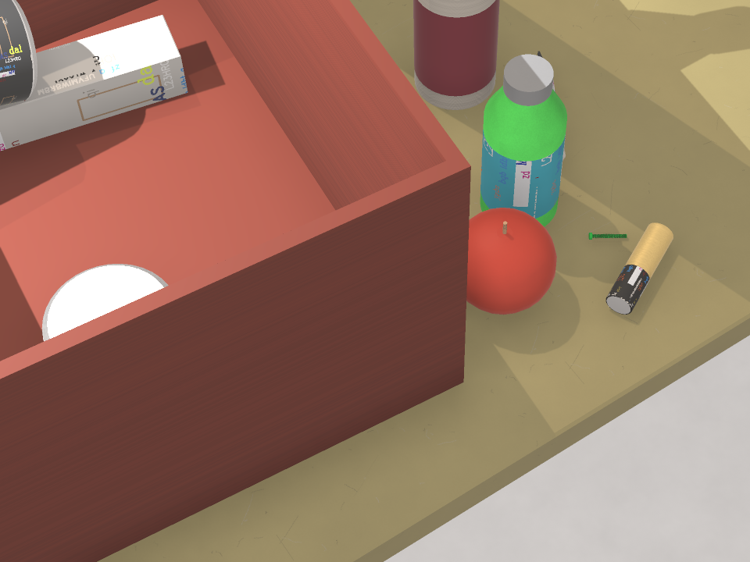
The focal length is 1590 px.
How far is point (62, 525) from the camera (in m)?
0.883
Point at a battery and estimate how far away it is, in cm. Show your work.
Position in the image: (639, 268)
Edges: (627, 261), (651, 275)
Size in the image = sqrt((651 - 627)^2 + (275 - 261)^2) = 28 px
Physical size ≈ 1.8 cm
Depth = focal length * physical size / size in the image = 1590 * 1.8 / 28 = 102.2 cm
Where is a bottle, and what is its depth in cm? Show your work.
Position in the image: (523, 141)
Edges: (483, 135), (564, 143)
Size in the image = sqrt((564 - 483)^2 + (143 - 135)^2) = 81 px
Physical size ≈ 5.1 cm
Depth = focal length * physical size / size in the image = 1590 * 5.1 / 81 = 100.1 cm
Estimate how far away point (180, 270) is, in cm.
104.5
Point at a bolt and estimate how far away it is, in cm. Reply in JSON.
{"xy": [607, 236], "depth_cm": 105.0}
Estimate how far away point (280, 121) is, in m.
1.104
